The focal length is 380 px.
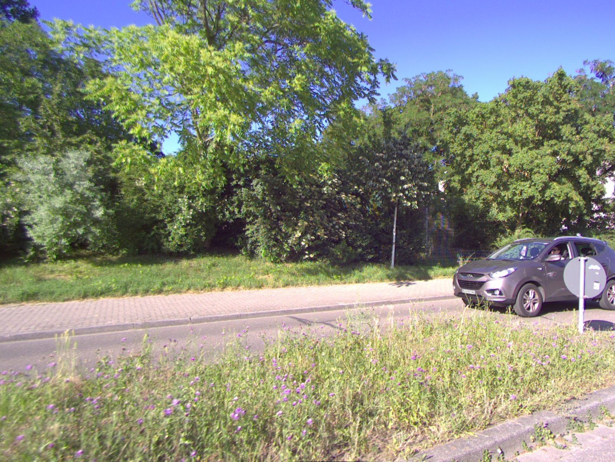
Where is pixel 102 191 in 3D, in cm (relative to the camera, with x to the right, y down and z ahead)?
(-763, -143, 1479)

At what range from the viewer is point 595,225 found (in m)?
23.7

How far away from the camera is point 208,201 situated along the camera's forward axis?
13.7 meters

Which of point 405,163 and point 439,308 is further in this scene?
point 405,163

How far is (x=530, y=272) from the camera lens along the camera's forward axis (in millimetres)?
7727

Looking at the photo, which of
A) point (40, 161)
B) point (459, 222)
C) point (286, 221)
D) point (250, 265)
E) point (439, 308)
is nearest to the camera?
point (439, 308)

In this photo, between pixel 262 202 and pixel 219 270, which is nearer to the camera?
pixel 219 270

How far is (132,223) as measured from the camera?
43.4 feet

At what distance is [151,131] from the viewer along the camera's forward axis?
29.7 feet

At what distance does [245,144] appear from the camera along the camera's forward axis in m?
12.6

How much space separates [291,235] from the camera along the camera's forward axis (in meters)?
14.3

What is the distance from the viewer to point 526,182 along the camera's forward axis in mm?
16701

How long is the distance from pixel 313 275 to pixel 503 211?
1111 cm

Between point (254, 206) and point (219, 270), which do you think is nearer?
point (219, 270)

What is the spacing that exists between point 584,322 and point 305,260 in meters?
9.60

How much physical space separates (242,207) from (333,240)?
3981mm

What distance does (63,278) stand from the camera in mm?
11055

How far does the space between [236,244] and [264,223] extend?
5.58 feet

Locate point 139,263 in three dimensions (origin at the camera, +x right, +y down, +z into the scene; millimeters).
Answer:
(-5370, 1008, 12608)

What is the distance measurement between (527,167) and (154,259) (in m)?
15.7

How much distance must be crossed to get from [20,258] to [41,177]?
107 inches

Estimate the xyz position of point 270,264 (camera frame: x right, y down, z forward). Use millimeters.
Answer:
(-1319, 1174, 13935)

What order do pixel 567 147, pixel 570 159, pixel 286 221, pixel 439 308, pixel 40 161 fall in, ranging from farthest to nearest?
pixel 570 159, pixel 567 147, pixel 286 221, pixel 40 161, pixel 439 308
